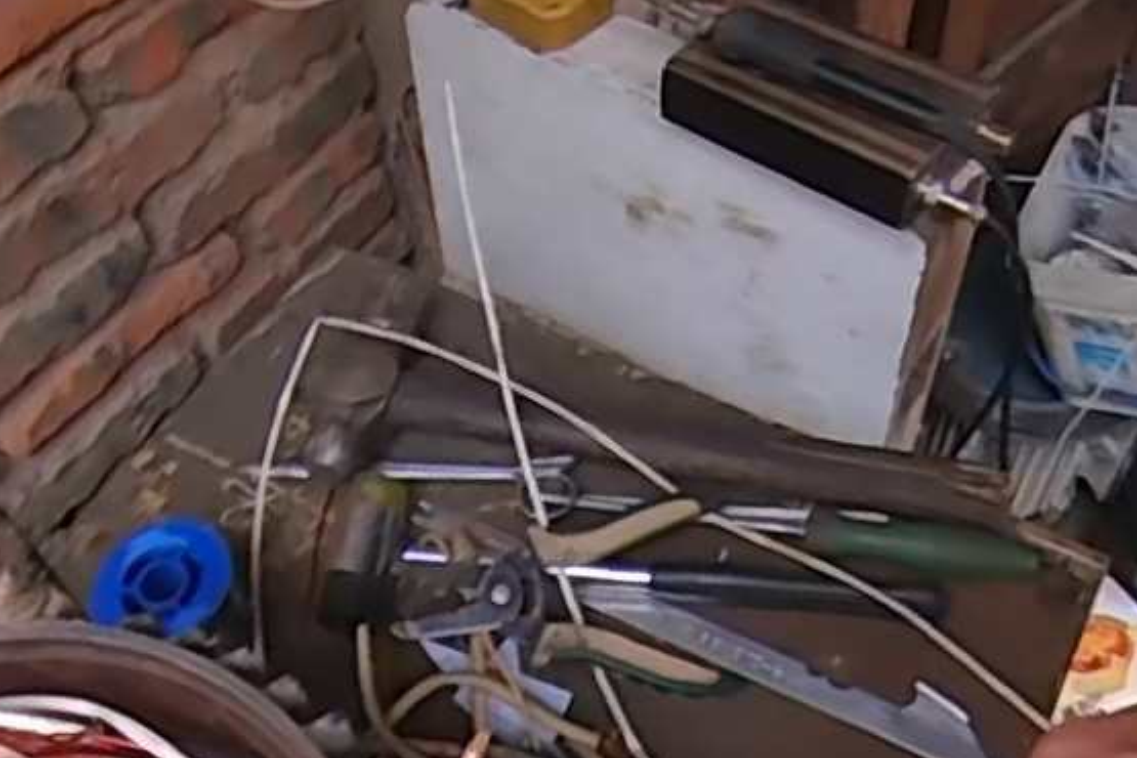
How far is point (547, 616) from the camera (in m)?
0.574
